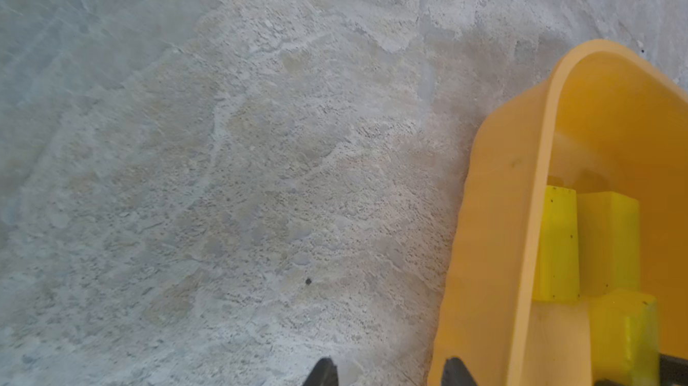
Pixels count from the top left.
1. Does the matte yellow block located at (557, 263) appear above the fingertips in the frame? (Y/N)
Y.
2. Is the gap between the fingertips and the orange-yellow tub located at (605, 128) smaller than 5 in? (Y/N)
N
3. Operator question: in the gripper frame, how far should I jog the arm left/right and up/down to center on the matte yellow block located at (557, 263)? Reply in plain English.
Go 3.6 in to the right and 1.5 in down.
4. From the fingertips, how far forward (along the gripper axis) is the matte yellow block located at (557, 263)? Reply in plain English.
Looks like 3.4 in.
